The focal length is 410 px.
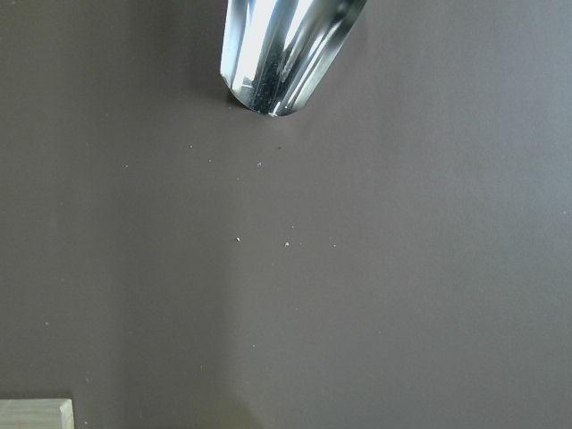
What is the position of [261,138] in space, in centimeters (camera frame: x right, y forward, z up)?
(-2.1, 33.1, 6.0)

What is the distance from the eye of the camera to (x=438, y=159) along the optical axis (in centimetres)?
32.8

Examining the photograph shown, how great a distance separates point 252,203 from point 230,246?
3.9cm

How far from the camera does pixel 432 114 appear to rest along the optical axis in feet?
1.072

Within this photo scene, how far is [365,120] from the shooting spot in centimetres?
32.8

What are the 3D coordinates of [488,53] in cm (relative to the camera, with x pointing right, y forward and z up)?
(15.8, 32.4, 12.6)

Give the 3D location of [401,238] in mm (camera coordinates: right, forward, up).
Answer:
(92, 332, -20)

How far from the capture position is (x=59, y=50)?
0.331 metres

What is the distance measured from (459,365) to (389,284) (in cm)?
8.8

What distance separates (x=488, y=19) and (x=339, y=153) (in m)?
0.156

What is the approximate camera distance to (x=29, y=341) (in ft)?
1.123

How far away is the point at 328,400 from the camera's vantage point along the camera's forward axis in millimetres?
339

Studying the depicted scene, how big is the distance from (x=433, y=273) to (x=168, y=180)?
226 millimetres

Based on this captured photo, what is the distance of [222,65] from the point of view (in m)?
0.312

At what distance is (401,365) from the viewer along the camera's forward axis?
1.104 feet

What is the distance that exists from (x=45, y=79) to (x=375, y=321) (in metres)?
0.331

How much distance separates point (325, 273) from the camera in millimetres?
335

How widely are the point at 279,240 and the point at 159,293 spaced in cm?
10.7
